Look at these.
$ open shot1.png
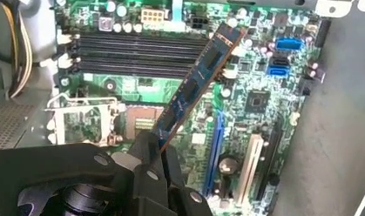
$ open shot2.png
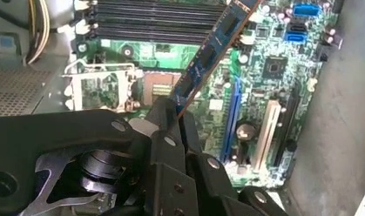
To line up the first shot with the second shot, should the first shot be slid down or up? up
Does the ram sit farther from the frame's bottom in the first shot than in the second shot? no
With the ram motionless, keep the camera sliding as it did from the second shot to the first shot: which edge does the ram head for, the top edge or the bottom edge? the bottom edge
